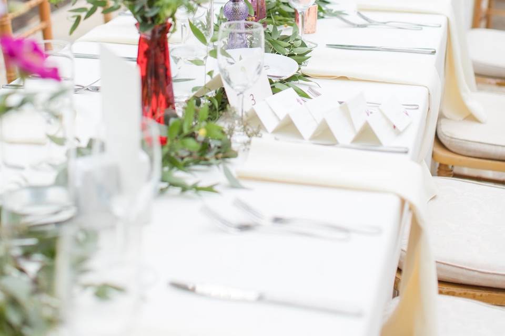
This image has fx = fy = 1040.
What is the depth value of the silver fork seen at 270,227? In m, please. 1.33 meters
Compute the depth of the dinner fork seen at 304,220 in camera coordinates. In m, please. 1.34 meters
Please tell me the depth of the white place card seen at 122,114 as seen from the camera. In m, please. 1.26 meters
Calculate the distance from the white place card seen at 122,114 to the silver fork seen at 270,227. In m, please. 0.24 meters
